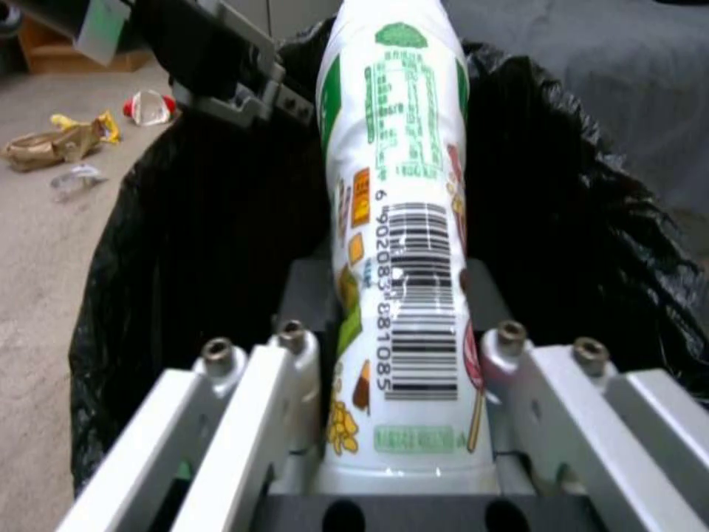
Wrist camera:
How far is the red-and-white wrapper seen at (148, 107) from where the picture was taken?
A. 54.1 cm
B. 117.4 cm
Answer:
B
What's the length of the vector from the red-and-white wrapper seen at (148, 107) to the brown paper bag seen at (52, 144)?
A. 134.0 cm
B. 31.0 cm
C. 14.9 cm
D. 64.4 cm
Answer:
B
Please tell me whether the brown paper bag seen at (52, 144) or the black liner seen at (185, 259) is farther from the camera.
A. the black liner
B. the brown paper bag
Answer:
B
In this photo, does the spot at (94, 151) lie less than 70 cm from the point the shot was taken from?
A. Yes
B. No
Answer:
B
How far is the spot at (18, 191) from me, looking through this camera?
A. 84.8 cm
B. 165.1 cm
Answer:
A
Give the depth of the spot at (63, 169) relative to the camera.
A. 200.1 cm
B. 20.0 cm
C. 43.1 cm
D. 92.9 cm
Answer:
D
Kindly provide the distance between the black liner seen at (185, 259) and the spot at (625, 98).
A. 23.9 cm
B. 16.3 cm
C. 51.5 cm
D. 35.1 cm
Answer:
C
Is the spot at (534, 88) or the spot at (97, 202) the nearer one?
A. the spot at (534, 88)
B. the spot at (97, 202)
Answer:
A
